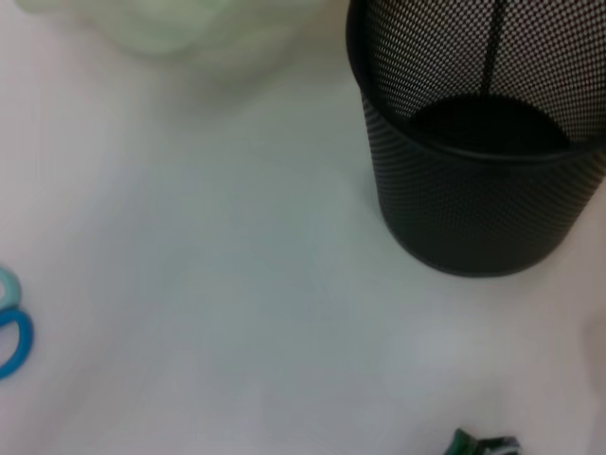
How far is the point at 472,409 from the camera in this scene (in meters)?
0.211

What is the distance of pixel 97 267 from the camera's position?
0.260 metres

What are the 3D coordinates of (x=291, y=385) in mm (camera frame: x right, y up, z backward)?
(-7, -61, -226)

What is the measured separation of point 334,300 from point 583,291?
0.094m

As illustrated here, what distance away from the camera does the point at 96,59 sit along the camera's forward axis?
0.301 meters

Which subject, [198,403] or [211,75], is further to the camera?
[211,75]

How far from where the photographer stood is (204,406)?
229 mm

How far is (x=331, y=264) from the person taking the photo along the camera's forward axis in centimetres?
24.0

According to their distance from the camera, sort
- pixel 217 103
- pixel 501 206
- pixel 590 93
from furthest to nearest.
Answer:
pixel 217 103 → pixel 590 93 → pixel 501 206

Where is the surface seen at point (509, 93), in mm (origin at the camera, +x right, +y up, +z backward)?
(82, 56, -238)

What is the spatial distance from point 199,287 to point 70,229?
0.236 ft

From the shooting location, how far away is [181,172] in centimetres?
26.9

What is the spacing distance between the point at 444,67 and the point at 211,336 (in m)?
0.143

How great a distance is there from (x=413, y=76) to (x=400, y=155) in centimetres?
7.2

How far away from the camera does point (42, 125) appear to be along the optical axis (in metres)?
0.293

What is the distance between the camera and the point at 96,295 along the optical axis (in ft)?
0.837

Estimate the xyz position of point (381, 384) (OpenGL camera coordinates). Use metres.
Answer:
(0.027, -0.059, -0.220)

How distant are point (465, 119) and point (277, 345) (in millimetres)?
123

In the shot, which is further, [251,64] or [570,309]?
[251,64]

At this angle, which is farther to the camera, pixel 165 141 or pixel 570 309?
pixel 165 141

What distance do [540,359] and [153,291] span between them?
158 mm

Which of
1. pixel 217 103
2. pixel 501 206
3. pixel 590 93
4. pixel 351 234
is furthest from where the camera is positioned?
pixel 217 103

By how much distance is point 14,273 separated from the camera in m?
0.267
